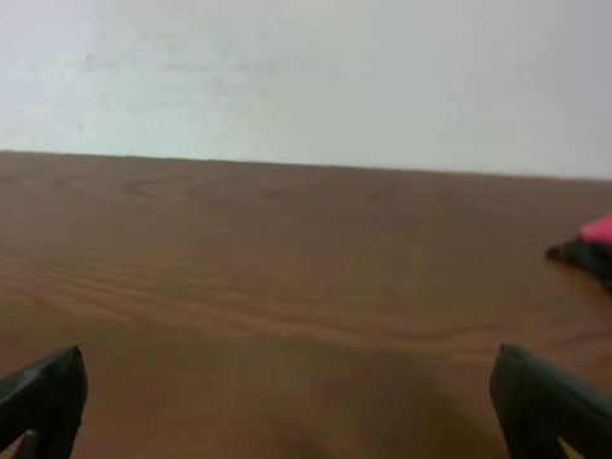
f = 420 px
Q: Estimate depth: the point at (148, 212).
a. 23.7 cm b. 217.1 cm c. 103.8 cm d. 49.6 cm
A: d.
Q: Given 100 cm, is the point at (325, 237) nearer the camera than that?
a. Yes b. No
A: a.
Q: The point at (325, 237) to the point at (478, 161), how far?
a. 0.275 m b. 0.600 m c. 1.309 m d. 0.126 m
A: a.
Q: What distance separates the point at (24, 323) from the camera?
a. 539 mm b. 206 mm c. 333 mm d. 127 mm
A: c.
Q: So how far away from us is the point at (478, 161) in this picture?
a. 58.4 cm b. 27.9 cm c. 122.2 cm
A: a.
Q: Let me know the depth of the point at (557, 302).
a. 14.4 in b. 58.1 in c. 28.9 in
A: a.
